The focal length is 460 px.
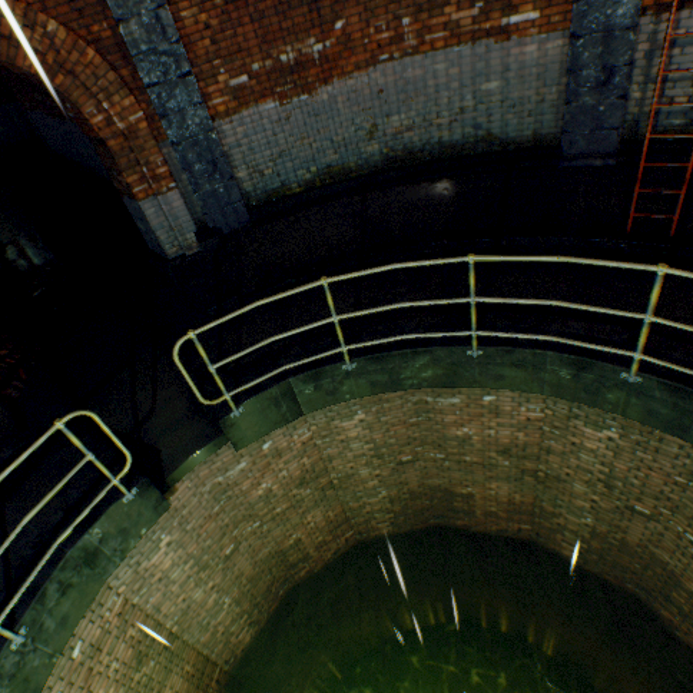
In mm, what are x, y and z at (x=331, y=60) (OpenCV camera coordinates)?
(-235, -4038, 6290)

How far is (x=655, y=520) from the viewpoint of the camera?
6.33 m

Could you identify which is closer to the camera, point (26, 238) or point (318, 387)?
point (318, 387)

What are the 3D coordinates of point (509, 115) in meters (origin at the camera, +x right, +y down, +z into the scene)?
(2.27, -3.30, 6.62)

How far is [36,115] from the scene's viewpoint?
12.4 meters

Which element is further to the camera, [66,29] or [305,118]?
[305,118]

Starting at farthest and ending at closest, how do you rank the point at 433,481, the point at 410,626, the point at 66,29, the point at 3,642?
the point at 410,626
the point at 433,481
the point at 66,29
the point at 3,642

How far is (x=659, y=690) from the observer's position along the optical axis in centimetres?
880

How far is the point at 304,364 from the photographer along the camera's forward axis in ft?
18.3

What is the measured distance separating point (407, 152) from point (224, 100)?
2.89m

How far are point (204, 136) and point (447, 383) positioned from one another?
4.86 m

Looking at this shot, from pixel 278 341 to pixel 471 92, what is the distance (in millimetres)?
4442

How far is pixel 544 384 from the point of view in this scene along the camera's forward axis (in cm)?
534

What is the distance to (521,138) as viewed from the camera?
6.80 meters

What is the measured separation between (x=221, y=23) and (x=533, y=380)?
599cm

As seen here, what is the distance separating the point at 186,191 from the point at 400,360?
4.34m

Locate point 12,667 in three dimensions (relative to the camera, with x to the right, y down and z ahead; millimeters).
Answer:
(-2931, 2801, 3863)

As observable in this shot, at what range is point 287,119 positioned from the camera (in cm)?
674

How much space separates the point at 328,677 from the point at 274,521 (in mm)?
6790

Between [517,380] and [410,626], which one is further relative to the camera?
[410,626]

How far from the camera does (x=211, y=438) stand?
5.66 metres

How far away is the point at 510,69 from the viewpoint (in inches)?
245

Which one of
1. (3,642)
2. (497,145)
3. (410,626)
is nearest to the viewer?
(3,642)
